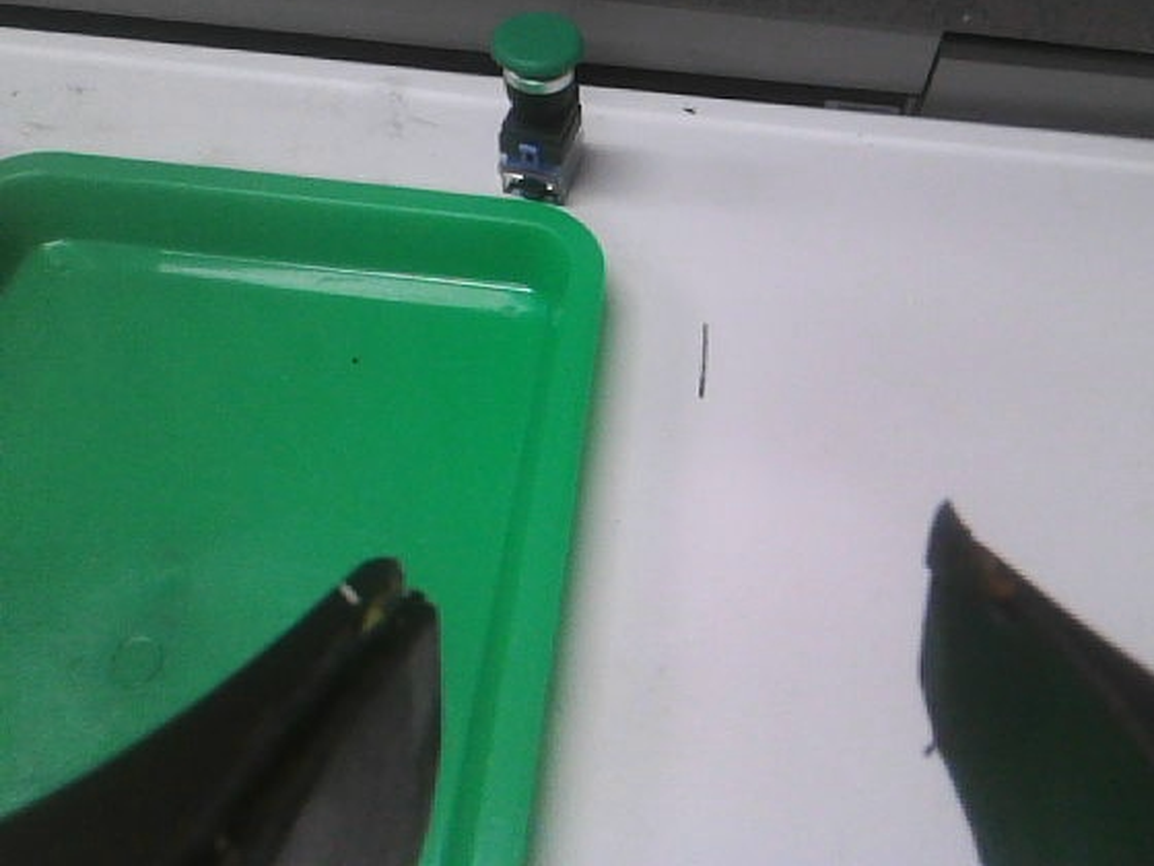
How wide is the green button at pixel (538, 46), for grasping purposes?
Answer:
~3.6 centimetres
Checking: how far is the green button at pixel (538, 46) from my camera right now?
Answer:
~41.5 centimetres
